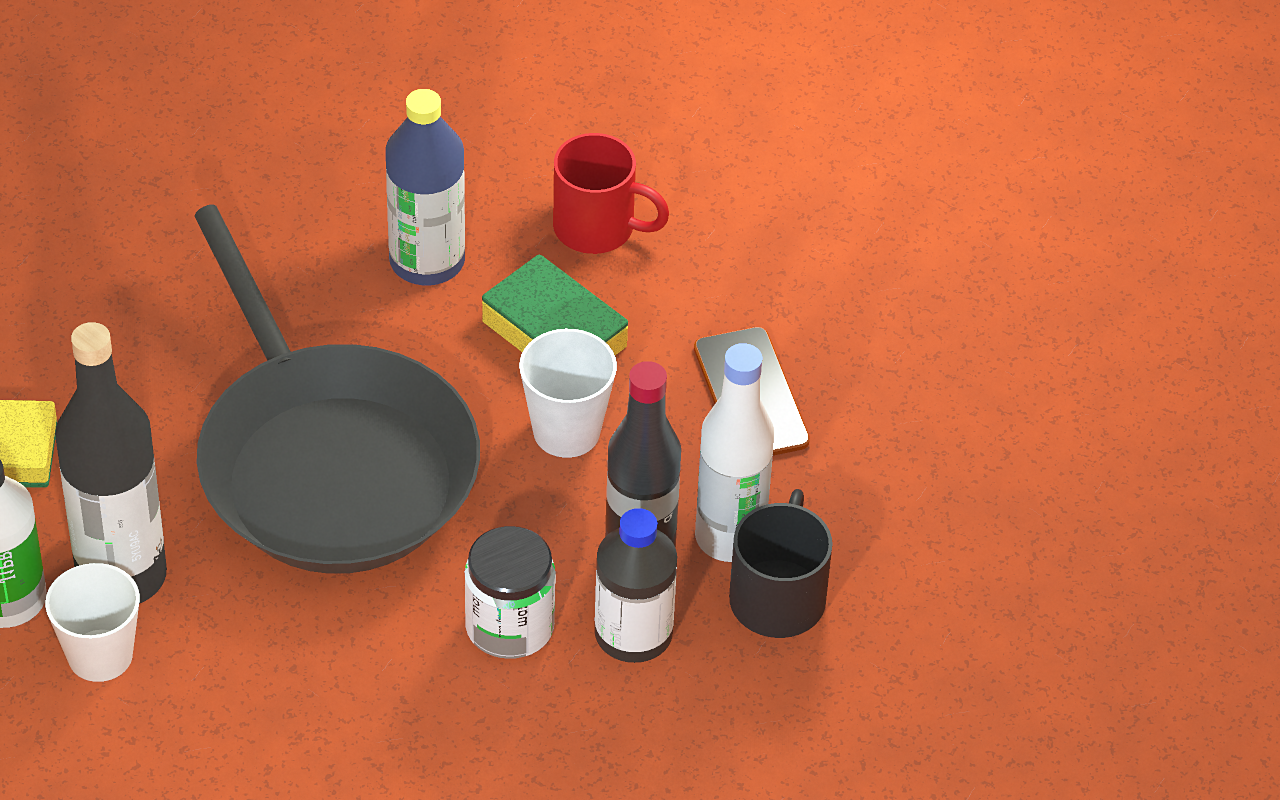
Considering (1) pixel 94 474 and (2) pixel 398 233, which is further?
(2) pixel 398 233

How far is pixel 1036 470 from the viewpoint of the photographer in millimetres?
3213

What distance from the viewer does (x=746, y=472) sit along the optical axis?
304.9 centimetres

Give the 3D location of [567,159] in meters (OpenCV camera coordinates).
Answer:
(-0.065, -0.217, 3.352)

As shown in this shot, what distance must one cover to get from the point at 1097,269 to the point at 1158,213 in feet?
0.308

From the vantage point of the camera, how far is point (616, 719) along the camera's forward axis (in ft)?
9.951

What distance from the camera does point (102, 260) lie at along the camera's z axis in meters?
3.339

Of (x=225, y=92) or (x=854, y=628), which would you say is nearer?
(x=854, y=628)

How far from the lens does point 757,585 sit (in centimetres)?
304.5

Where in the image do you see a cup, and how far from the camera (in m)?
[567, 389], 3.227 m

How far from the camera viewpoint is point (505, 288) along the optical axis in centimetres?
328.4

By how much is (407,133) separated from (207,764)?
23.13 inches

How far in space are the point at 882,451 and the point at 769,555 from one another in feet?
0.528

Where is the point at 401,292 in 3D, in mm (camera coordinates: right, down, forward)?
(-213, -96, 3324)

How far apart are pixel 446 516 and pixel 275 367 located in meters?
0.218

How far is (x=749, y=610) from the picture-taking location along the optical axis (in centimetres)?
307.6

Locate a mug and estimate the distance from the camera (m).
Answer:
(780, 568), 3.132 m

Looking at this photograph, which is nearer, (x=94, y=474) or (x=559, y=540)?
(x=94, y=474)

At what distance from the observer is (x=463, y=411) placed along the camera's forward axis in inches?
125.32
